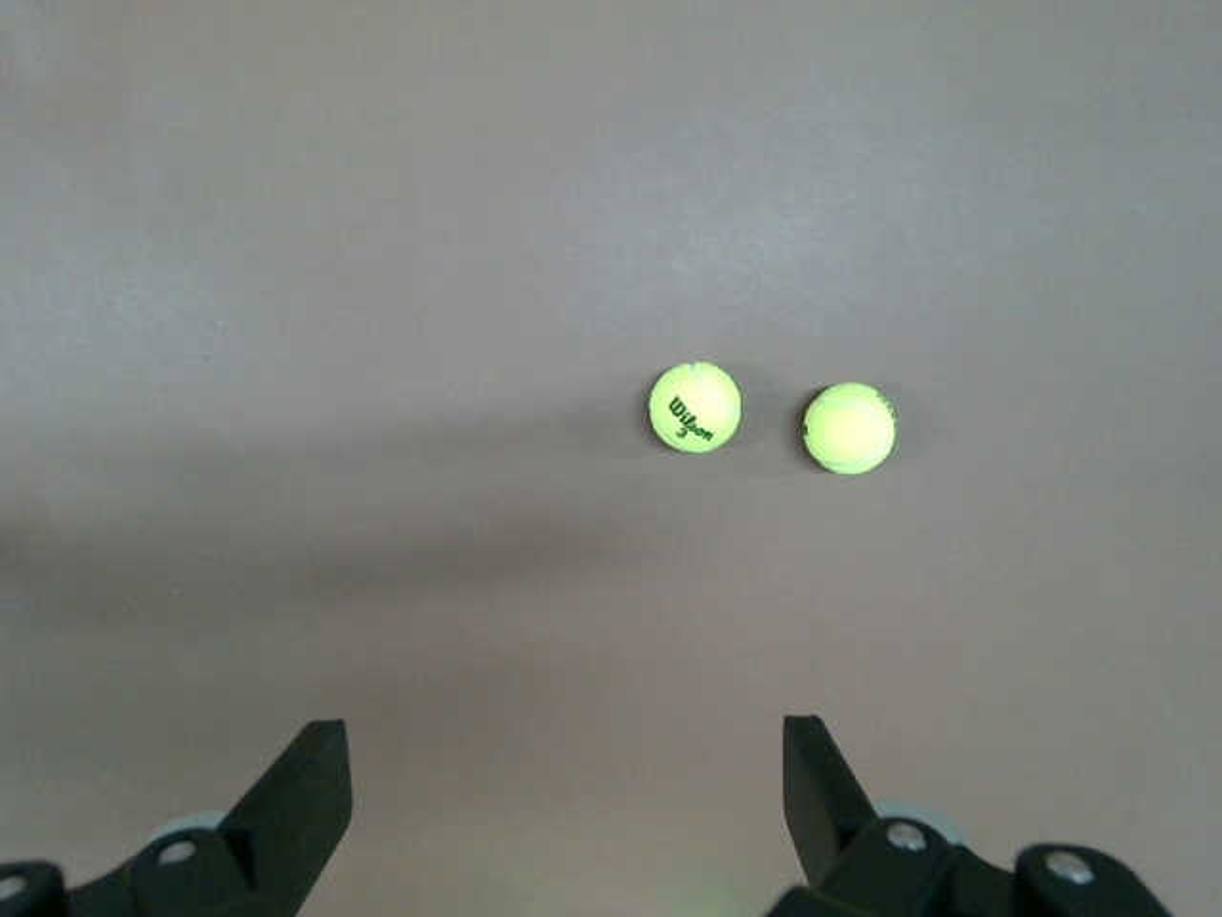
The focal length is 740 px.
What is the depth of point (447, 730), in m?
0.644
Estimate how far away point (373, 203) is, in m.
0.563
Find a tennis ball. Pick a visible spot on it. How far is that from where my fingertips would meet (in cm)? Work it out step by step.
Where the fingertips would meet: pixel (566, 730), depth ~ 16.4 cm
Tennis ball: pixel (694, 400), depth ~ 52.5 cm
Forward = object depth - fingertip depth = 52.5 - 16.4 = 36.1 cm
Right of the fingertips ~ 6.6 cm
Down from the fingertips ~ -10.3 cm
Straight-line distance = sqrt(forward**2 + right**2 + down**2) = sqrt(36.1**2 + 6.6**2 + (-10.3)**2) = 38.1 cm
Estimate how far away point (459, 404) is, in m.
0.590
